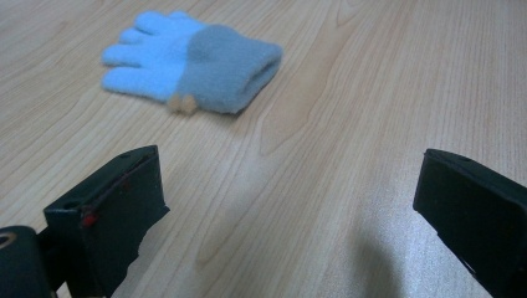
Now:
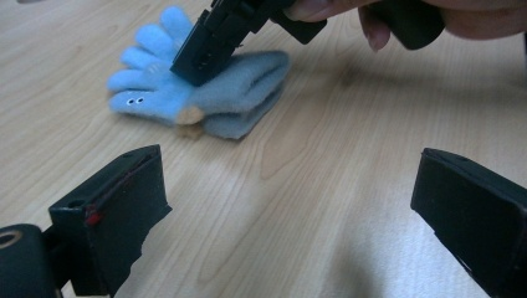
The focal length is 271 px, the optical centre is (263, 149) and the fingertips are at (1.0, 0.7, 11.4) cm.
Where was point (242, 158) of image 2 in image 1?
[240, 134]
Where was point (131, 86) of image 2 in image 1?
[122, 70]
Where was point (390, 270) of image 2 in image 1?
[397, 245]
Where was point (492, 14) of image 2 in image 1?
out of view
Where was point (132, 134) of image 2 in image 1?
[123, 112]
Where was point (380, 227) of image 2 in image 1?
[387, 203]
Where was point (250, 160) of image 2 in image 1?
[248, 136]
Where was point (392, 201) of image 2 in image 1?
[398, 176]
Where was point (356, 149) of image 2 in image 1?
[360, 123]
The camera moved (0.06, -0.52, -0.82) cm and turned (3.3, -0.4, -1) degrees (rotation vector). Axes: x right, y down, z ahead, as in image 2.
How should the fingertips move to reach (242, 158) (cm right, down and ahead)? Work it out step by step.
Match in image 1: (240, 134)
Lens distortion: small
Corrected for the turn = (240, 134) rotated by (-3.3, 0.4, 1) degrees = (242, 149)
Parallax in y = 149 - 158 = -9 px, too small to triangulate
Estimated depth ≈ 15.8 cm
Right of the camera = (x - centre x) × depth / focal length = (242 - 263) × 15.8 / 271 = -1.2 cm
Down from the camera = (y - centre y) × depth / focal length = (158 - 149) × 15.8 / 271 = 0.5 cm
Offset = (right, down, depth) - fingertips = (-1.2, 0.5, 15.8) - (1.0, 0.7, 11.4) = (-2.2, -0.2, 4.4) cm
Between the fingers? no
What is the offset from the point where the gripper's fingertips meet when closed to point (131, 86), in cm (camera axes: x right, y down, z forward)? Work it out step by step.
Match in image 1: (122, 70)
Lens distortion: small
Corrected for the turn = (122, 70) rotated by (-3.3, 0.4, 1) degrees = (128, 85)
Parallax in x = 128 - 131 = -3 px, too small to triangulate
Estimated depth ≈ 18.8 cm
Right of the camera = (x - centre x) × depth / focal length = (131 - 263) × 18.8 / 271 = -9.2 cm
Down from the camera = (y - centre y) × depth / focal length = (86 - 149) × 18.8 / 271 = -4.4 cm
Offset = (right, down, depth) - fingertips = (-9.2, -4.4, 18.8) - (1.0, 0.7, 11.4) = (-10.2, -5.1, 7.4) cm
Between the fingers? no
